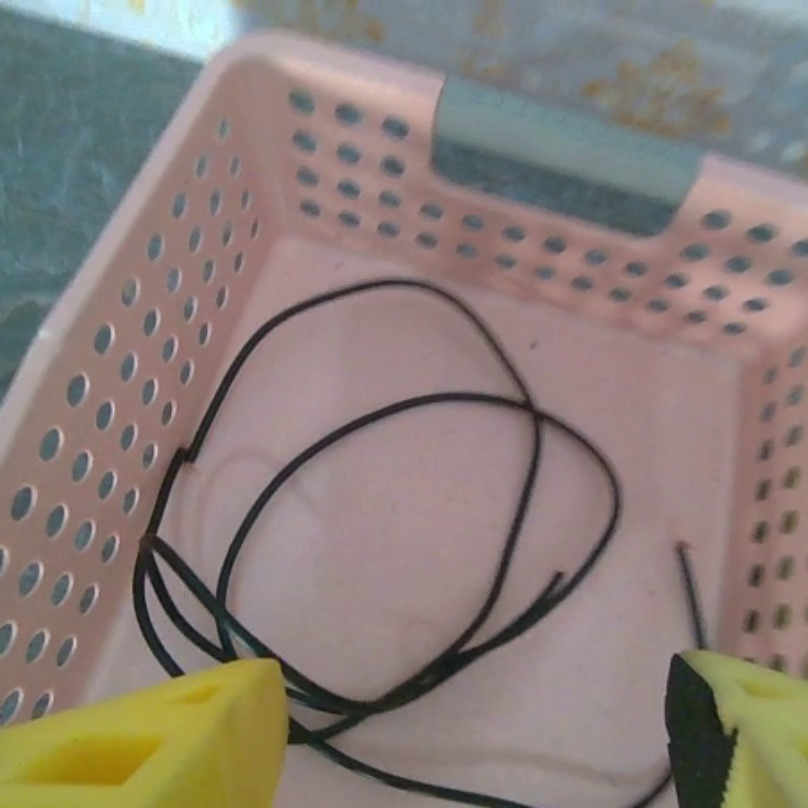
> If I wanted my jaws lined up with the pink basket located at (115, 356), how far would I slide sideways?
Left: 9.4 centimetres.
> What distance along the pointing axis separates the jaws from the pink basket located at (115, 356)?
Approx. 10.2 centimetres.
